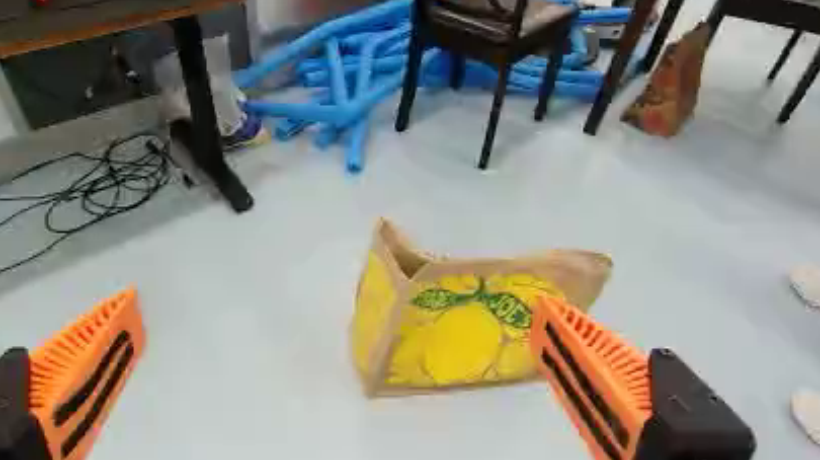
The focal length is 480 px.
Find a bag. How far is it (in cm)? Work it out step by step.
Pixel: (659, 112)
Edge pixels: (645, 132), (710, 32)
Size in pixels = √((710 - 645)² + (132 - 32)²) = 119 px
Physical size ≈ 44.2 cm
Depth = focal length · physical size / size in pixels = 480 · 44.2 / 119 = 178.3 cm
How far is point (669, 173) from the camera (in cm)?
167.6
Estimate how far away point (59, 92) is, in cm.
155.6
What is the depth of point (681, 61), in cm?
173.7
